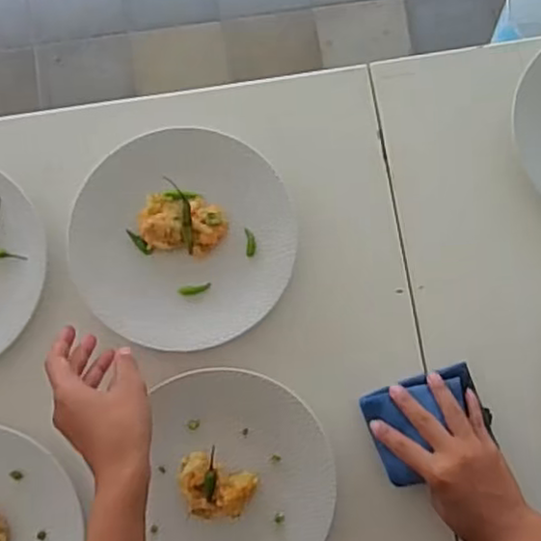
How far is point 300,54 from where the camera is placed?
150.8cm

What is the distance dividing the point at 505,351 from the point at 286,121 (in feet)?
0.98

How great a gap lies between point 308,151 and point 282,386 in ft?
0.72

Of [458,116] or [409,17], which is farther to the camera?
[409,17]

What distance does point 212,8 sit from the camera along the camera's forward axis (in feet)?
5.03

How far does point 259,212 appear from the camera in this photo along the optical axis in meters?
0.62

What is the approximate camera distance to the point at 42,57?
1.53 meters

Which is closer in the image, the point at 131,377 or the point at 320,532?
the point at 131,377

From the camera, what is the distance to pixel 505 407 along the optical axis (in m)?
0.59

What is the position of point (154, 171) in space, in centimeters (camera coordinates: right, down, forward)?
(-10.5, -9.3, 63.3)

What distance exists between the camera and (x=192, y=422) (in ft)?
1.99

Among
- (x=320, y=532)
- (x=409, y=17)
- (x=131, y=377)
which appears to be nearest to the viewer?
(x=131, y=377)

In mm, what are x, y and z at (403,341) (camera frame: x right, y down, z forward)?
(128, 68, 611)

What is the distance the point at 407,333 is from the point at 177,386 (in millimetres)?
217

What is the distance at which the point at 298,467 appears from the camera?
59.2 centimetres

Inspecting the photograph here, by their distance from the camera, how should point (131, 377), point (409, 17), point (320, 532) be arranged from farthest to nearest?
point (409, 17) → point (320, 532) → point (131, 377)

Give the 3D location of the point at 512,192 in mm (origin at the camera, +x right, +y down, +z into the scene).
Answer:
(237, -76, 611)

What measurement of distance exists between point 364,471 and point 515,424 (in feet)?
0.49

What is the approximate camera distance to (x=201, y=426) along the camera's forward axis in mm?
606

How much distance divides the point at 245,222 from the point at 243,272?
0.157 feet

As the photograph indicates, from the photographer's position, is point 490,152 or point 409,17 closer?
point 490,152

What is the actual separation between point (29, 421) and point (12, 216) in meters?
0.19

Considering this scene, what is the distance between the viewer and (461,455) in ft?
1.70
